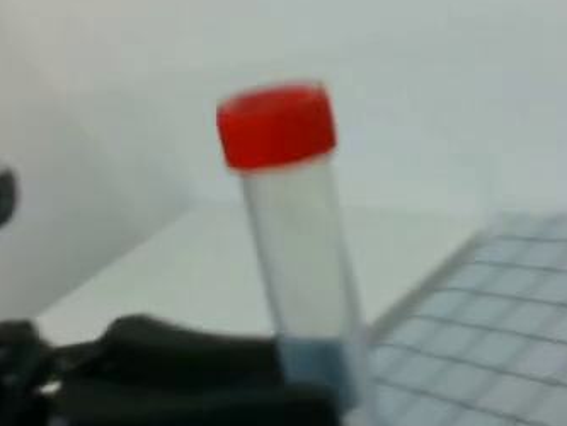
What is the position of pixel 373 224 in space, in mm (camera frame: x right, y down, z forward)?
(89, 11, 1016)

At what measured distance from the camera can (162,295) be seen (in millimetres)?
1122

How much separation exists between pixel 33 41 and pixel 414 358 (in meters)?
0.904

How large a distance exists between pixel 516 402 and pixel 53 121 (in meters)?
0.988

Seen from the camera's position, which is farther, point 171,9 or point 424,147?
point 171,9

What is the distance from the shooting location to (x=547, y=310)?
0.712 meters

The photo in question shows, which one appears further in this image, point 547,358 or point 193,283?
point 193,283

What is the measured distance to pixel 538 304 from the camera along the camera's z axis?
28.46 inches

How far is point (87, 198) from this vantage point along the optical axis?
1.496m

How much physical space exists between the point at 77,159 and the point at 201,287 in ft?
1.572

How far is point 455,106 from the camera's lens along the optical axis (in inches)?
34.46

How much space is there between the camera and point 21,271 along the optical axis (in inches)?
56.27

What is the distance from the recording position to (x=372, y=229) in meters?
1.006

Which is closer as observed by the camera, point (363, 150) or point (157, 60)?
point (363, 150)

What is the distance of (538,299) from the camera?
2.398 feet

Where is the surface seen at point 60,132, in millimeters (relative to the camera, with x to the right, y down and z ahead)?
(-315, -114, 1473)

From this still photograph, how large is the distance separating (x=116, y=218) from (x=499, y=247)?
32.10 inches
